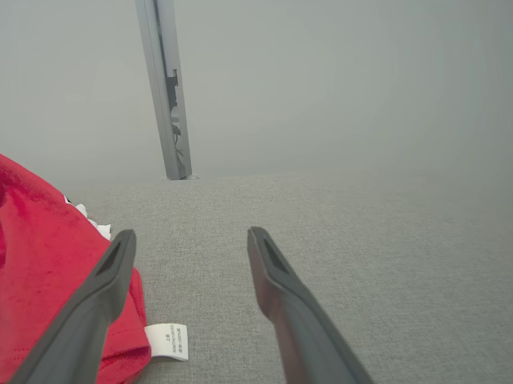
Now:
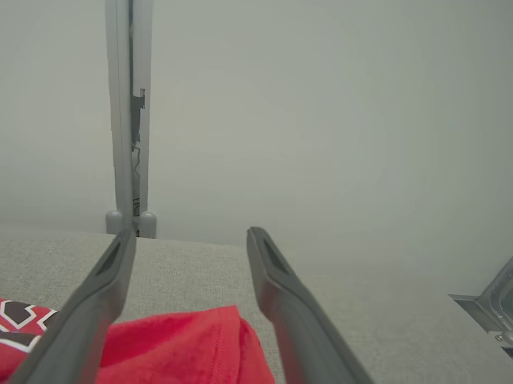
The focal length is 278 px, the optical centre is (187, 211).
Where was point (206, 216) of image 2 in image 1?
[243, 169]
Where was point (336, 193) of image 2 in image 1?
[356, 126]
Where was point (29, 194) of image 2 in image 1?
[96, 176]
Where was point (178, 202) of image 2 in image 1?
[217, 161]
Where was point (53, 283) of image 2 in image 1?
[145, 195]
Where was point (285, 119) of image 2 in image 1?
[297, 68]
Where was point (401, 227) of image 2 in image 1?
[425, 147]
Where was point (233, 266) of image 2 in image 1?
[267, 174]
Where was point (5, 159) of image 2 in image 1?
[76, 150]
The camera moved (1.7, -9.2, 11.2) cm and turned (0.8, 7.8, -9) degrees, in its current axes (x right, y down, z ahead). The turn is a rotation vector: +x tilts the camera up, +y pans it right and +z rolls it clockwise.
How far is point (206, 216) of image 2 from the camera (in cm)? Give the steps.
Same point in image 1: (243, 169)
Lens distortion: small
With the camera's turn undone = (243, 169) rotated by (-0.8, -7.8, 9) degrees = (210, 180)
Shift in y = 180 − 216 = -36 px
Pixels from centre = 180 − 211 = -31 px
Depth = (focal length × move down − pixels from centre × move ahead) ÷ shift = (278 × (-9.2) − (-31) × 11.2) ÷ (-36) = (-2557.6 − (-347.2)) ÷ (-36) = -2210.4 ÷ (-36) = 61.4 cm
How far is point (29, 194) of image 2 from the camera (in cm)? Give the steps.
Same point in image 1: (96, 176)
Lens distortion: small
With the camera's turn undone = (96, 176) rotated by (-0.8, -7.8, 9) degrees = (59, 161)
Shift in y = 161 − 194 = -33 px
Pixels from centre = 161 − 211 = -50 px
Depth = (focal length × move down − pixels from centre × move ahead) ÷ shift = (278 × (-9.2) − (-50) × 11.2) ÷ (-33) = (-2557.6 − (-560)) ÷ (-33) = -1997.6 ÷ (-33) = 60.5 cm
